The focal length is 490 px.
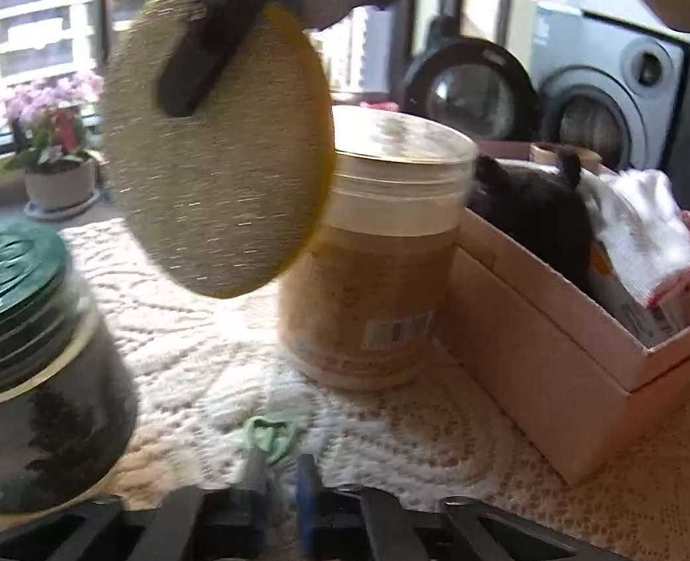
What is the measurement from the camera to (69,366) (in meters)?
0.129

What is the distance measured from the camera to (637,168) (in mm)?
1347

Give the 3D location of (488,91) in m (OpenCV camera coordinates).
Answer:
(0.530, -0.686, 1.647)

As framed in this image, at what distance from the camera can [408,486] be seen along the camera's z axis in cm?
17.9

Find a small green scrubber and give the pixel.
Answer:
[269,439]

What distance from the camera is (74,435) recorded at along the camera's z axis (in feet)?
0.431

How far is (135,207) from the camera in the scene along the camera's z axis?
19.7 cm

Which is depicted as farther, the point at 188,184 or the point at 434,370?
the point at 434,370

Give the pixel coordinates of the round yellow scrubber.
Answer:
[216,168]

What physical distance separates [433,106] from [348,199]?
1.625 m

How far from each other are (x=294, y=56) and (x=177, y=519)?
0.139m

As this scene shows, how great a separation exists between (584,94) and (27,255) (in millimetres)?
1729

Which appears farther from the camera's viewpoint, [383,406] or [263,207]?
[383,406]

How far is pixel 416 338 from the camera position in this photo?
0.215m

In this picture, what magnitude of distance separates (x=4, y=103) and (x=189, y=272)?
1725 millimetres

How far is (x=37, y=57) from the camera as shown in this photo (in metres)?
1.640

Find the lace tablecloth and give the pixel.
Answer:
[507, 459]

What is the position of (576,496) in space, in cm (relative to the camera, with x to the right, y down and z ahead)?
(10.3, 8.8, 18.2)

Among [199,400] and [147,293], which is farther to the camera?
[147,293]

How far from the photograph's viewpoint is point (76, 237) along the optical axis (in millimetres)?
317
